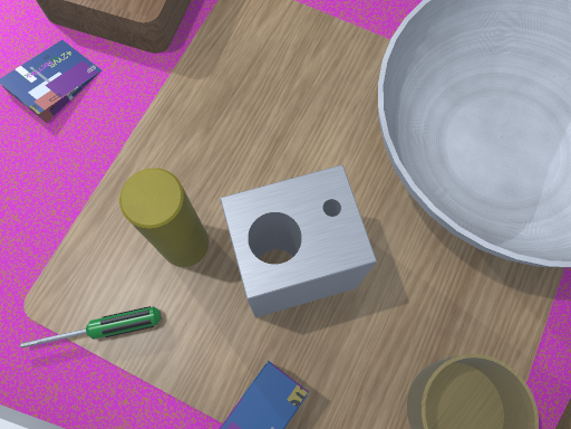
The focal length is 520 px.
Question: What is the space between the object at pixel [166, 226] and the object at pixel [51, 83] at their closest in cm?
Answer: 11.8 cm

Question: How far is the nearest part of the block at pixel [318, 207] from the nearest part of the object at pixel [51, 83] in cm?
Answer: 15.5 cm

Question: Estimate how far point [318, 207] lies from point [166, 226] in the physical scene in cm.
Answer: 7.4 cm

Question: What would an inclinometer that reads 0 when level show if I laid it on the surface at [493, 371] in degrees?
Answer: 88°

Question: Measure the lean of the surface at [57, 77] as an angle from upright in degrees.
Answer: 77°

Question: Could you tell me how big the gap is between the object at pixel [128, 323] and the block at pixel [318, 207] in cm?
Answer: 5.4 cm

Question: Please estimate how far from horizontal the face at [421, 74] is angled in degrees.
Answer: 45°

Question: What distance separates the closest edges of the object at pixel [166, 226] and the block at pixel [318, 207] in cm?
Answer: 1.6 cm

